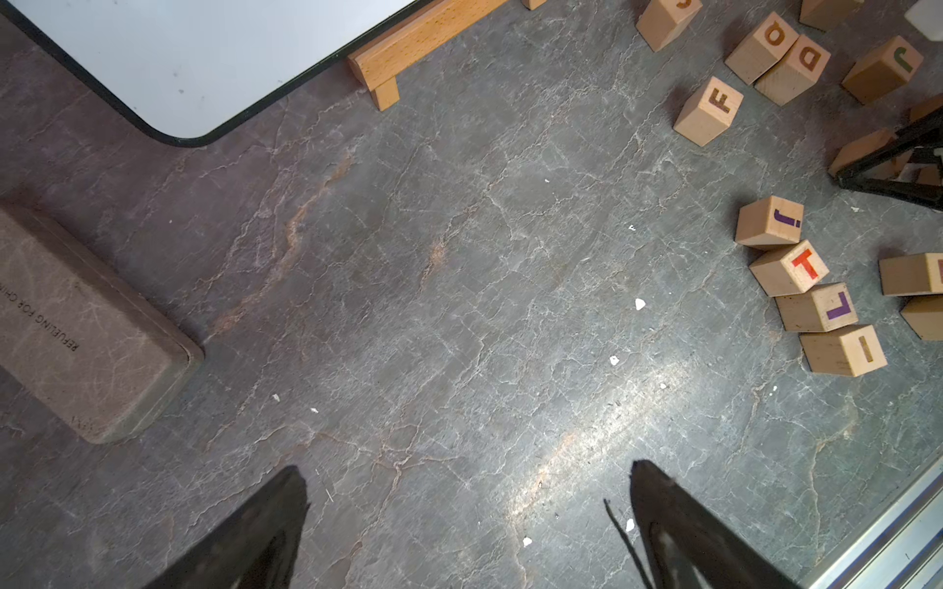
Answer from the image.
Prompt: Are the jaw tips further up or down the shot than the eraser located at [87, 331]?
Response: The jaw tips are further down in the shot.

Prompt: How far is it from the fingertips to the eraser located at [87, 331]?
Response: About 26.6 cm from the eraser located at [87, 331].

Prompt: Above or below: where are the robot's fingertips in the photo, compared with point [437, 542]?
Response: In the photo, the robot's fingertips are above point [437, 542].

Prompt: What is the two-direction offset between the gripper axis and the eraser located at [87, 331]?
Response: Shift 23.9 cm left and 2.6 cm down.

